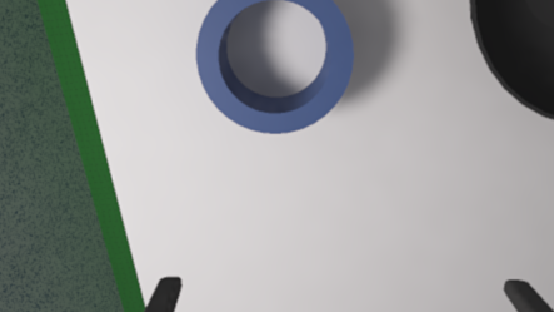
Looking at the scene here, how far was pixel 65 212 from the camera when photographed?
1.023 metres

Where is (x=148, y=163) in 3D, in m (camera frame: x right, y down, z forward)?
(-0.108, 0.006, 0.402)

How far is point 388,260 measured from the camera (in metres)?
0.430

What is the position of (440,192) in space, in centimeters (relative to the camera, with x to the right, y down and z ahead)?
(13.9, 3.1, 40.5)

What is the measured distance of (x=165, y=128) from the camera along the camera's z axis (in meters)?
0.391

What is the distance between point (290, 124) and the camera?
0.337m

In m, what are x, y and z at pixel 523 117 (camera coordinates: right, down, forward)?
(0.196, -0.031, 0.381)

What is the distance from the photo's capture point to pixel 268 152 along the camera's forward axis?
39.6 cm

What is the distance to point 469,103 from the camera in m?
0.378

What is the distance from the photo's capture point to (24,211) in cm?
87.7

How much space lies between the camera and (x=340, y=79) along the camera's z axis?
0.325 m

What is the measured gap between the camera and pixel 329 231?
0.421 metres
